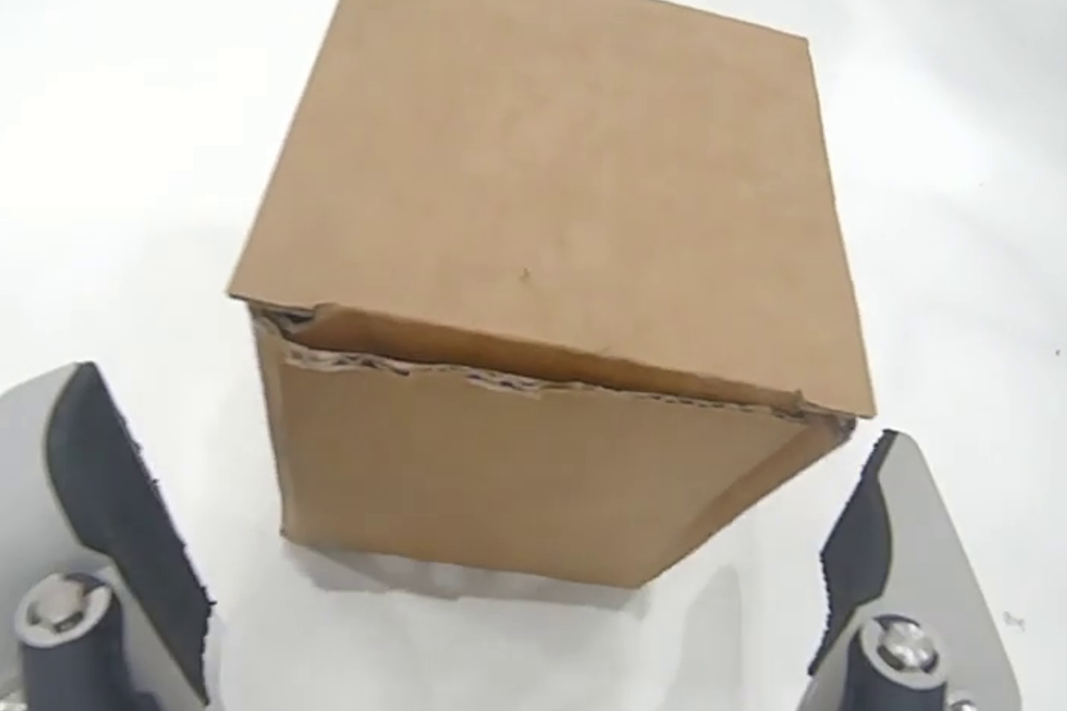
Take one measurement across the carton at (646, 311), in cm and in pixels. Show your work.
Actual size ≈ 8.1 cm
Endpoints: (255, 218), (866, 364)
Size in the image = √((866 − 255)² + (364 − 218)²) = 628 px
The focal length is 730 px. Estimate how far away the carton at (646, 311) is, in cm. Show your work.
Distance = focal length × actual size / size in the image = 730 × 8.1 / 628 = 9.4 cm
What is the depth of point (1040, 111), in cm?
28.0
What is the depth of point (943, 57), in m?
0.285
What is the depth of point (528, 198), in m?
0.101
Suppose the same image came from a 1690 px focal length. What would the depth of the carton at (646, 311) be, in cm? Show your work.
Distance = focal length × actual size / size in the image = 1690 × 8.1 / 628 = 21.8 cm
